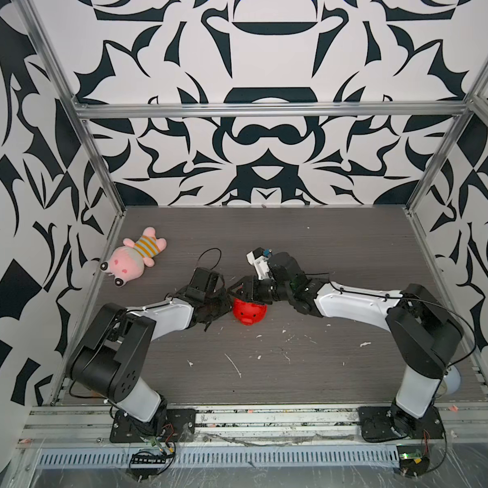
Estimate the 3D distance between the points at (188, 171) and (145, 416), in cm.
80.8
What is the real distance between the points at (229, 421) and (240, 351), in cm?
17.4
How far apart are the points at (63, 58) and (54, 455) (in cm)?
101.1
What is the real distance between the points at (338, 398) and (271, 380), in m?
0.18
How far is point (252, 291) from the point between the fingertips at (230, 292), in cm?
11.0
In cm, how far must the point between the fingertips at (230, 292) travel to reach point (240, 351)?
17.8
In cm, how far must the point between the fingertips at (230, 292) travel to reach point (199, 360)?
21.1
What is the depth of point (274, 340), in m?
0.89
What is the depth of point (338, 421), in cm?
76.5
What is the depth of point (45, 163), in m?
0.83
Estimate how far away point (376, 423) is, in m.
0.75
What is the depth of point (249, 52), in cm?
83.3
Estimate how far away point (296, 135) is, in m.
1.03
